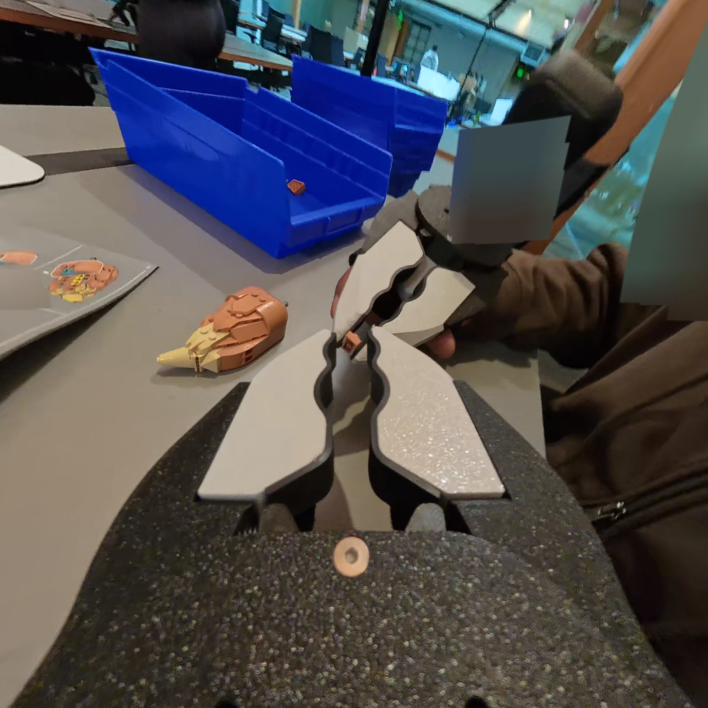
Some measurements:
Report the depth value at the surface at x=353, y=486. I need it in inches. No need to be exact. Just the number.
7
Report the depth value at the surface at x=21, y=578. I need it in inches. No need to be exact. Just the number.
5
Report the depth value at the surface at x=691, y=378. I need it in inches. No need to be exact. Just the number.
8
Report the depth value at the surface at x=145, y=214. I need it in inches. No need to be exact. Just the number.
13
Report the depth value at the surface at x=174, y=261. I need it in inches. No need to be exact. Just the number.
11
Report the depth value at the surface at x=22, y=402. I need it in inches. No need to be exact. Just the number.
7
